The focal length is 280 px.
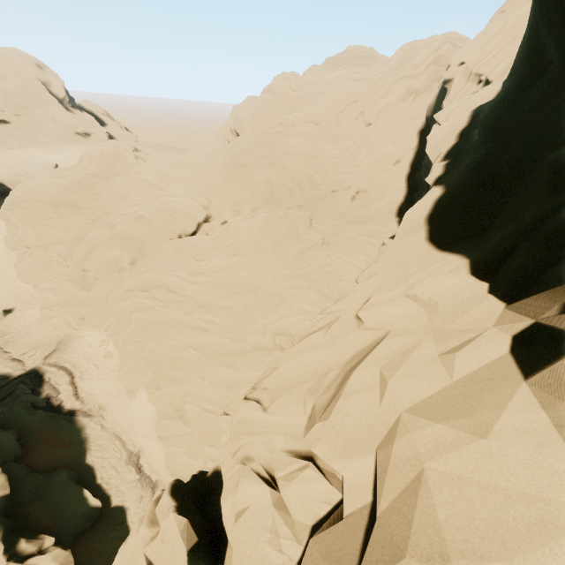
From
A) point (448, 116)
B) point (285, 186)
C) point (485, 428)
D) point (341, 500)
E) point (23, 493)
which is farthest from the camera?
point (285, 186)

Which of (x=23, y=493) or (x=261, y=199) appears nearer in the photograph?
(x=23, y=493)

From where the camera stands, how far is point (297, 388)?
685 cm

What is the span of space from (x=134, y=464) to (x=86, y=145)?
79198 mm

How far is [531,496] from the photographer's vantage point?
2518mm

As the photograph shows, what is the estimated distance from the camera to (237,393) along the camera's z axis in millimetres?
19672

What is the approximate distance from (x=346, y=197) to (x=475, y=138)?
21.1 meters

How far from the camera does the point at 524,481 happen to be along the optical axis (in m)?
2.60

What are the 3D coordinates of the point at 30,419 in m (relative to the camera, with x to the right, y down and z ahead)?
(-20.27, 11.04, 22.72)

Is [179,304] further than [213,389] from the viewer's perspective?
Yes

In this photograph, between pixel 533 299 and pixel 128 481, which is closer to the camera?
pixel 533 299

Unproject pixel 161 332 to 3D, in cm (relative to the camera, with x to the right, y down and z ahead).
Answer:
(-921, 381, 2159)

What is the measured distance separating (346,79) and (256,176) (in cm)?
1378

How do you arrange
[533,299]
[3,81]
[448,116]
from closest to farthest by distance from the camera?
[533,299], [448,116], [3,81]

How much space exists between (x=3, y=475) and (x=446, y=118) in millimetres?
27798

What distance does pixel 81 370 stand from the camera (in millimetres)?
26812

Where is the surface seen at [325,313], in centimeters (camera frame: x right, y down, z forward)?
(186, 137, 1230)

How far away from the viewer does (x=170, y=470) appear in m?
20.1

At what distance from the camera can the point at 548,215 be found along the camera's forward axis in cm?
422

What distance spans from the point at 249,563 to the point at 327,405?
8.16ft

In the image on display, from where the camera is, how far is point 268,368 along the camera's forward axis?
8.83 metres

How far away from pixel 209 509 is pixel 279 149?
3000cm

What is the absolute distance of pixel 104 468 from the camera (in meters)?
20.1
